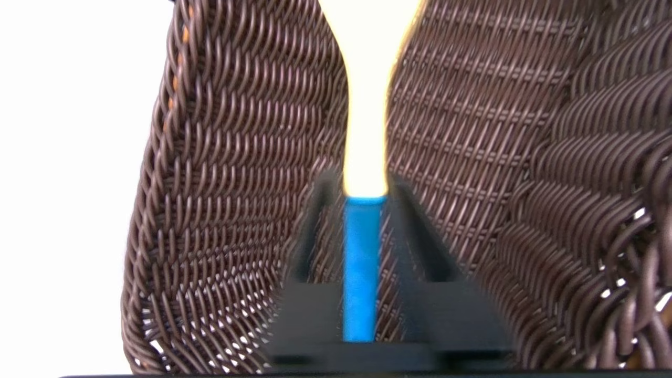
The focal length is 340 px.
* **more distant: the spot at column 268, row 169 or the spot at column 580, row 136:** the spot at column 268, row 169
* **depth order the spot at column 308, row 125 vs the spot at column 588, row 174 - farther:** the spot at column 308, row 125
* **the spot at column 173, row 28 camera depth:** 5.5 inches
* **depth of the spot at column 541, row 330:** 4.6 inches
